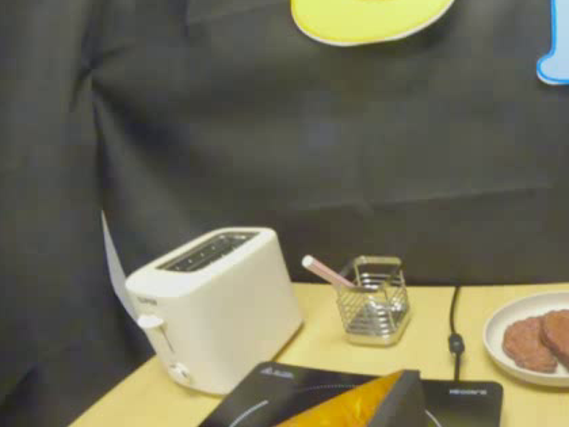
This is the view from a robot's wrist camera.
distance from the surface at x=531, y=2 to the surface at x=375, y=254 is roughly 0.560 metres
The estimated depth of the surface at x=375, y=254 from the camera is 0.764 metres.
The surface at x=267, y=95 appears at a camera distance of 0.767 metres.
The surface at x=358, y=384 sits 0.421 metres from the camera.
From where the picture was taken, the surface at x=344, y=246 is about 0.787 metres away.
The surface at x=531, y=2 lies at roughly 0.524 metres from the camera.
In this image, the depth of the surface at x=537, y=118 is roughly 0.571 metres.
